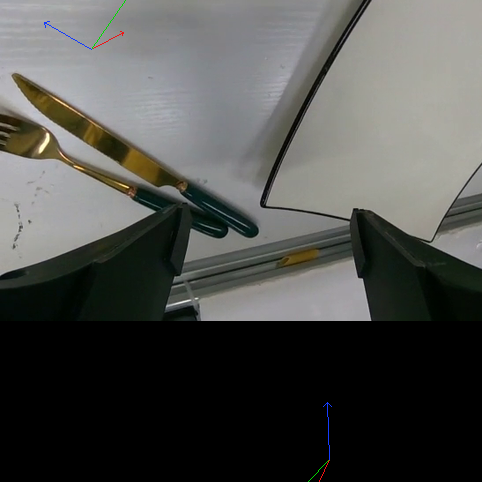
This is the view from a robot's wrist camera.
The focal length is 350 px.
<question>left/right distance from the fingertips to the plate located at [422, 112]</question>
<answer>Right 12.4 cm.</answer>
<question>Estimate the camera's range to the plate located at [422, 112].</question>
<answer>29.4 cm.</answer>
